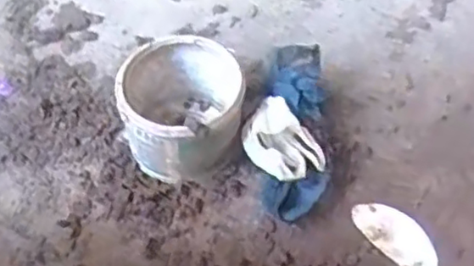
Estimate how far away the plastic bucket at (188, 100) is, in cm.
93.5
